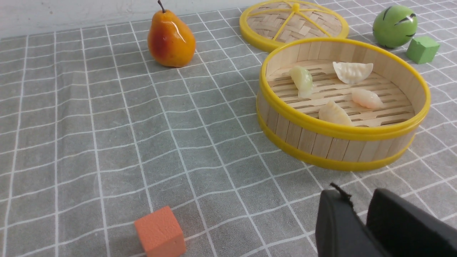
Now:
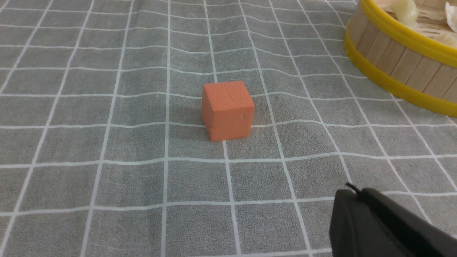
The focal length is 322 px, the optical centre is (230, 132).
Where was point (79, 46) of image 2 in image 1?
[13, 196]
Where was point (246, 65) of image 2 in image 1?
[173, 171]
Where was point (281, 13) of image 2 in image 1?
[198, 97]
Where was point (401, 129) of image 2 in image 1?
[315, 198]
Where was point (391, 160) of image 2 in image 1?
[310, 236]
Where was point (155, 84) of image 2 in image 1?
[92, 221]
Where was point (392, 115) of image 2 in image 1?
[306, 186]
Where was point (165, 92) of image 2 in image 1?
[102, 227]
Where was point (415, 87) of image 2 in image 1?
[319, 155]
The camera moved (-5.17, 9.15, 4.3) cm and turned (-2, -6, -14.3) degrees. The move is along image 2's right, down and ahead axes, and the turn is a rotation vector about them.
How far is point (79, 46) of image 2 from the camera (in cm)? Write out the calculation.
Same point in image 1: (13, 196)
Lens distortion: small
Without the rotation = (13, 196) rotated by (2, 6, 14.3) degrees = (52, 133)
Shift in y = 133 − 46 = 87 px
Pixels from centre = 133 − 132 = 1 px
Depth = (focal length × move down − pixels from centre × move ahead) ÷ shift = (322 × 9.15 − 1 × 4.3) ÷ 87 = (2946.3 − 4.3) ÷ 87 = 2942 ÷ 87 = 33.8 cm
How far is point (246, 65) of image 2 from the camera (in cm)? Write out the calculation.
Same point in image 1: (173, 171)
Lens distortion: small
Without the rotation = (173, 171) rotated by (2, 6, 14.3) degrees = (201, 148)
Shift in y = 148 − 65 = 83 px
Pixels from centre = 148 − 132 = 16 px
Depth = (focal length × move down − pixels from centre × move ahead) ÷ shift = (322 × 9.15 − 16 × 4.3) ÷ 83 = (2946.3 − 68.8) ÷ 83 = 2877.5 ÷ 83 = 34.7 cm
